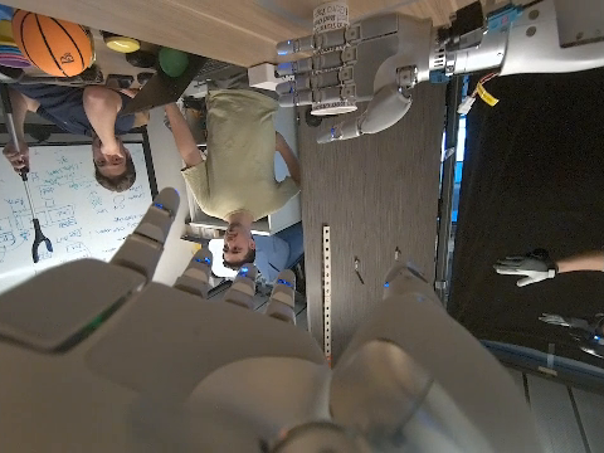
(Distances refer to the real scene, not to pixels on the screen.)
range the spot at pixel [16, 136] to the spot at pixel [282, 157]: 1.2 m.
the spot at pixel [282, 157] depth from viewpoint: 1.7 m.
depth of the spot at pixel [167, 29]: 0.5 m.
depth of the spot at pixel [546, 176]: 1.6 m.
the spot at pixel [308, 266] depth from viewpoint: 1.5 m.
